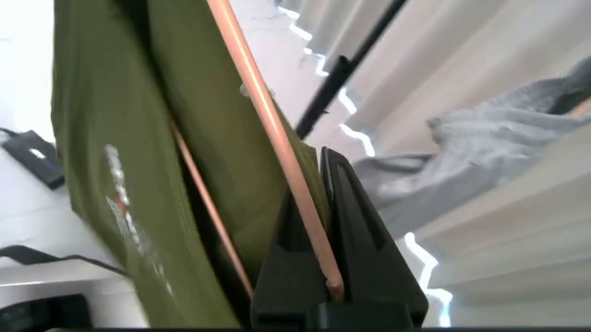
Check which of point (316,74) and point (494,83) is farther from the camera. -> Point (316,74)
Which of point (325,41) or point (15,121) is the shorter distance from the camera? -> Point (15,121)
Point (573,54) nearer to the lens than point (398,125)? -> Yes
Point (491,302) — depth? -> 106.1 centimeters
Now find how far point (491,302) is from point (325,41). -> 139.9 centimeters
